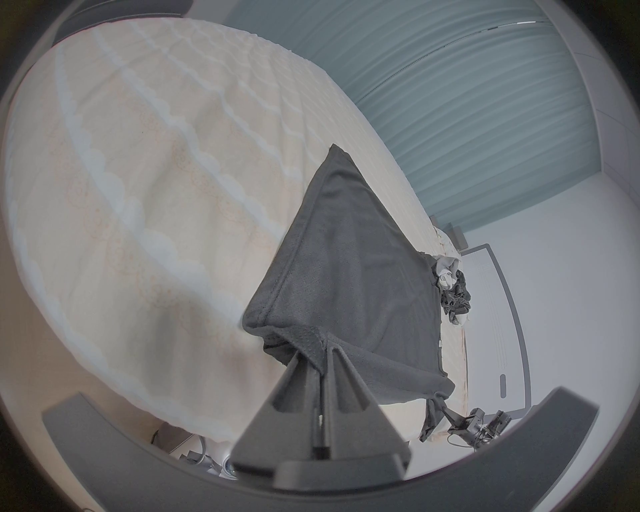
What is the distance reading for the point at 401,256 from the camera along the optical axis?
34.6cm

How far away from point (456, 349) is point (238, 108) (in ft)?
3.964

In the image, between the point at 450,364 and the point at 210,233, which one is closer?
the point at 210,233

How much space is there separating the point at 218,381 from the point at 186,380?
0.019 metres

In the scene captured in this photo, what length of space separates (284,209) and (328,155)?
0.171m

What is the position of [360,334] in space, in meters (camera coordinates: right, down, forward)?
(0.046, 0.087, 0.179)

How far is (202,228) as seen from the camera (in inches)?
4.07

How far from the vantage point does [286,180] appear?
0.180m

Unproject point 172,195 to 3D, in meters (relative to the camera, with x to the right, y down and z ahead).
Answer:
(-0.099, -0.041, 0.092)

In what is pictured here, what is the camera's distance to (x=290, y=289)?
134 millimetres

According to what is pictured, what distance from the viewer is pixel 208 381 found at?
0.077m

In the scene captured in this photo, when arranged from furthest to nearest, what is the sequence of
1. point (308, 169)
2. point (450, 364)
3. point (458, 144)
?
point (458, 144) → point (450, 364) → point (308, 169)

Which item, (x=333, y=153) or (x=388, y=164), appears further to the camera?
(x=388, y=164)

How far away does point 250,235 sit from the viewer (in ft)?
0.427

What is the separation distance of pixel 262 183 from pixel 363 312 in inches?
7.02

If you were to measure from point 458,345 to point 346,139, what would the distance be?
48.05 inches

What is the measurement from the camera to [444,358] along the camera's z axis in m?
0.479

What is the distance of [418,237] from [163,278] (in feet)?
2.369

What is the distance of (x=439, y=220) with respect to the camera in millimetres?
1656

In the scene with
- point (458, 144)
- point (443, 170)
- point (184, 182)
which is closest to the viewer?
point (184, 182)

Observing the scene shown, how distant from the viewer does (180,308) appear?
0.080 m

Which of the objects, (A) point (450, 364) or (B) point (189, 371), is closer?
(B) point (189, 371)

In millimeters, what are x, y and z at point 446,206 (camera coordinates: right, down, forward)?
(1322, -511, 1507)
